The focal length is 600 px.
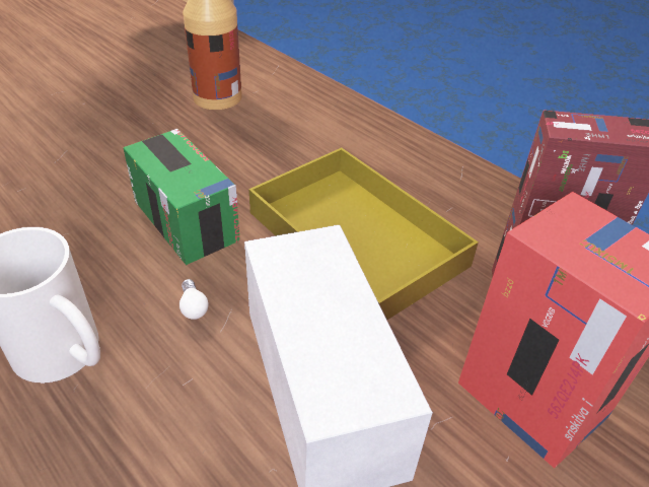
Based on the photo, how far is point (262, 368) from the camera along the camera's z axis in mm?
503

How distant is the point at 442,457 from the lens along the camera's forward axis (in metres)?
0.453

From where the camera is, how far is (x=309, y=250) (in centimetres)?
47.8

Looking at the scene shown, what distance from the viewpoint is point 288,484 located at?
1.415ft

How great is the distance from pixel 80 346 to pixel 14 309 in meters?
0.070

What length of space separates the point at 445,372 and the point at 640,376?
159 mm

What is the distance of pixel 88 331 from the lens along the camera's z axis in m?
0.431

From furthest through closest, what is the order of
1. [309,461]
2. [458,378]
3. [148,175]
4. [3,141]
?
[3,141] → [148,175] → [458,378] → [309,461]

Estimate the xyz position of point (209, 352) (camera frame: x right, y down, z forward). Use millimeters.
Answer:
(-99, 93, 512)

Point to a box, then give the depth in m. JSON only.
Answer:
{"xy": [572, 322], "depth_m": 0.379}

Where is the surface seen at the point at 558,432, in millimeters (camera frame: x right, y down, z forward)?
(161, 131, 431)

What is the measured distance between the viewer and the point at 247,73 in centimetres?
88.0

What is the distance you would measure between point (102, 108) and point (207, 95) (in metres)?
0.145

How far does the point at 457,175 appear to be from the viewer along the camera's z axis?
2.337ft

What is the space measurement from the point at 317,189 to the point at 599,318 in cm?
37.3

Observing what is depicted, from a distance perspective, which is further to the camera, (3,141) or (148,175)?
(3,141)

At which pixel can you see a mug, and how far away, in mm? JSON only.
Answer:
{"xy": [35, 309], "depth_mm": 429}

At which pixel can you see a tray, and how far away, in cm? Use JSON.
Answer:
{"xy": [369, 225], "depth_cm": 63.6}

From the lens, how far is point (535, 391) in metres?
0.431
